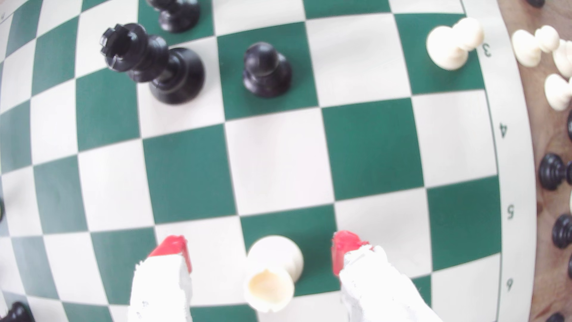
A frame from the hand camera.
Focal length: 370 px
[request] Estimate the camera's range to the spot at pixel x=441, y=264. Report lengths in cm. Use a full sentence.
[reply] The range from the camera to the spot at pixel x=441, y=264 is 14.1 cm.
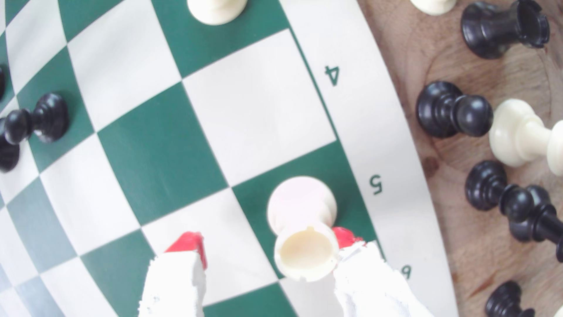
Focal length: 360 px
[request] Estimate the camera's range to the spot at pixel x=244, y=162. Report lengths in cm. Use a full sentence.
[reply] The range from the camera to the spot at pixel x=244, y=162 is 11.2 cm.
